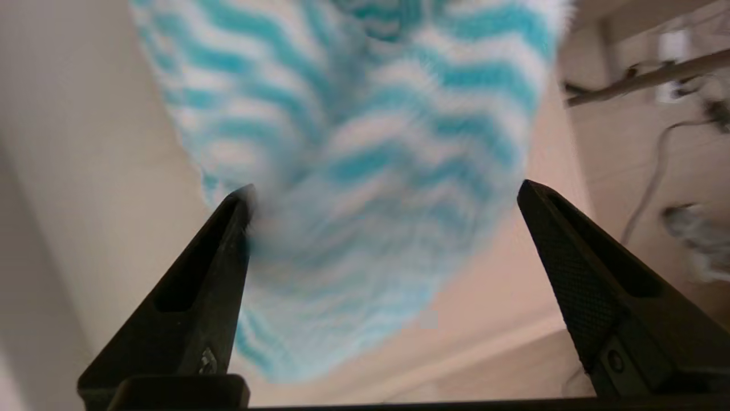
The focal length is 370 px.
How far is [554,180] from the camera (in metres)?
0.281

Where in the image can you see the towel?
(365, 171)
